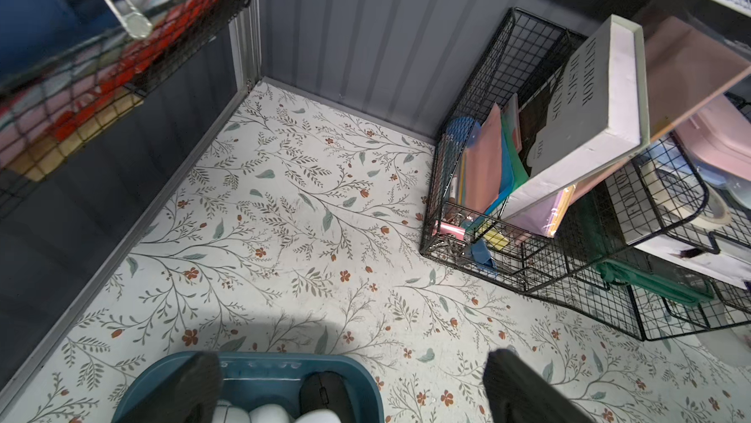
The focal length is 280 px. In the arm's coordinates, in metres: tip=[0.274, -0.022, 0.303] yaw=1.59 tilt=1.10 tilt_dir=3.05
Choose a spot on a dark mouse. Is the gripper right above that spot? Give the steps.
Dark mouse: pixel (323, 388)
Going straight down, the gripper lands at: (298, 402)
Gap right in the image ≈ 0.025 m
Gap up in the image ≈ 0.012 m
Image right, in the arm's axes = (cos(yaw), sin(yaw)) = (cos(1.59), sin(1.59)) = (-0.019, 1.000)
Image up, in the arm's axes = (-sin(yaw), cos(yaw)) = (-1.000, -0.019)
Move = gap right × image right + gap up × image up = 0.025 × (-0.019, 1.000) + 0.012 × (-1.000, -0.019) = (-0.012, 0.025) m
New position = tip + move = (0.274, -0.022) + (-0.012, 0.025) = (0.262, 0.003) m
Distance to move = √((-0.012)² + 0.025²) = 0.028 m
Lined up (within 0.02 m)? 0.028 ≥ 0.02, so no
